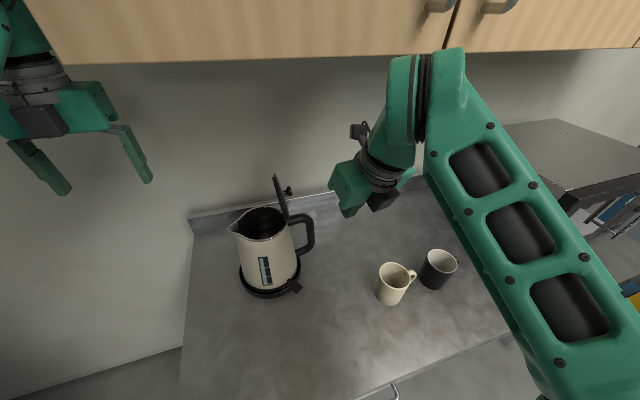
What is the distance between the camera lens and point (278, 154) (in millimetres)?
747

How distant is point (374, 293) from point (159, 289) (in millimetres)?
889

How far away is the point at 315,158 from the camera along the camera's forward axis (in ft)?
2.628

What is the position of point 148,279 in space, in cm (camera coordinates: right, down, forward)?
(-67.5, 31.3, 91.4)

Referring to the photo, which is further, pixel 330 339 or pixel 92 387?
pixel 92 387

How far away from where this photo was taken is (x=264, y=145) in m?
0.713

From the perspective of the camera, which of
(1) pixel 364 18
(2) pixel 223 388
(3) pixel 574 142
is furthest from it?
(3) pixel 574 142

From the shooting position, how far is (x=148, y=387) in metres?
1.174

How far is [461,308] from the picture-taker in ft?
2.079

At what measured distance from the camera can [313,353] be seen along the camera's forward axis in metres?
0.544

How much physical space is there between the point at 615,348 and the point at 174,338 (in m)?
1.601

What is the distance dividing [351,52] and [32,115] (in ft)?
1.245

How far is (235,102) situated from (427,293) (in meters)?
0.747

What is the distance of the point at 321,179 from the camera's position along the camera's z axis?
2.849 feet

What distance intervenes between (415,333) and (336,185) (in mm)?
494

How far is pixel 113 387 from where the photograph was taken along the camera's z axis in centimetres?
117.0

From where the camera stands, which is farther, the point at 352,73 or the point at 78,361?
the point at 78,361

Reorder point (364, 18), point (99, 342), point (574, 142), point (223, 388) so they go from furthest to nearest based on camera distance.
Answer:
point (99, 342) → point (574, 142) → point (223, 388) → point (364, 18)

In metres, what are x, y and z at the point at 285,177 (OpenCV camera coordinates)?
(-0.121, -0.079, 0.812)

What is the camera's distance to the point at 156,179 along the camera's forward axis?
674 millimetres

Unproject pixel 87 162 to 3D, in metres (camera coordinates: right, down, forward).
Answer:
(-0.592, -0.096, 0.592)

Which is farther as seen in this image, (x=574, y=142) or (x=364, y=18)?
(x=574, y=142)

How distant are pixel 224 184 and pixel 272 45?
0.566m
